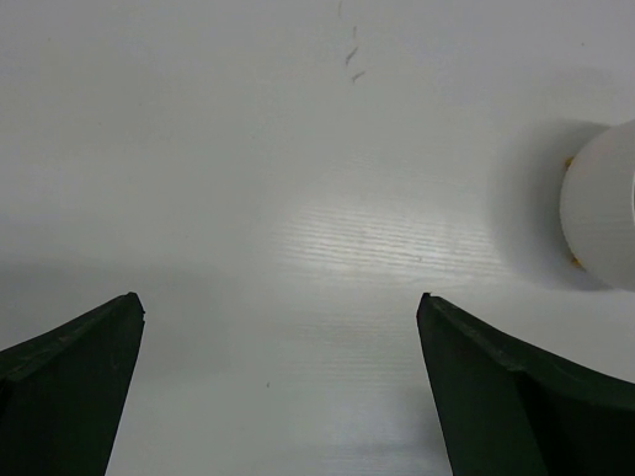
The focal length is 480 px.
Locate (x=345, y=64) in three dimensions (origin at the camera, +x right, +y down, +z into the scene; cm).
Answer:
(2.2, -14.2, 39.7)

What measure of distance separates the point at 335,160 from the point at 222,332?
16.4 centimetres

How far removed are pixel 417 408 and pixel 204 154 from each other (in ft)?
0.892

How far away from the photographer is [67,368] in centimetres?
9.9

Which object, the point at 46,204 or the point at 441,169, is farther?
the point at 441,169

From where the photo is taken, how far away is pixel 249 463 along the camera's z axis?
0.374m

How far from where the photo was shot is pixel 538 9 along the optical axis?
43.6cm

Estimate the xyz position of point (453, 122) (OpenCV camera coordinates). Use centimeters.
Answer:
(11.6, -9.9, 41.6)

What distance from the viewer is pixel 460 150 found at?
16.42 inches

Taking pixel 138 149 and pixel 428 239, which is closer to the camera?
pixel 138 149

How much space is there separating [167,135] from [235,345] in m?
0.170

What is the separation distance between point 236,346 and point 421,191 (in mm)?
198

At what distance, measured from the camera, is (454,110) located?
41.7 centimetres

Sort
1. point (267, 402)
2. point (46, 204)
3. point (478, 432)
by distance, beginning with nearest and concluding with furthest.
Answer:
point (478, 432)
point (46, 204)
point (267, 402)

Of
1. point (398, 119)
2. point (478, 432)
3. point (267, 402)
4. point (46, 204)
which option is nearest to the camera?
point (478, 432)

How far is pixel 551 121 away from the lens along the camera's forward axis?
436 mm

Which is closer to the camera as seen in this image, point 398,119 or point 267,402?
point 267,402

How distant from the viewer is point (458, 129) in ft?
1.368

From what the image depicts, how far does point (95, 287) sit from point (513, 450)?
1.096 ft

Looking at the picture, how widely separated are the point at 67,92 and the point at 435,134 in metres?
0.293

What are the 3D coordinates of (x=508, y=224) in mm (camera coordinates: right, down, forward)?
(166, -12, 426)

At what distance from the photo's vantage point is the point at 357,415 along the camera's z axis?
394 mm

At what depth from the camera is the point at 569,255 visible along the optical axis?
0.438 meters
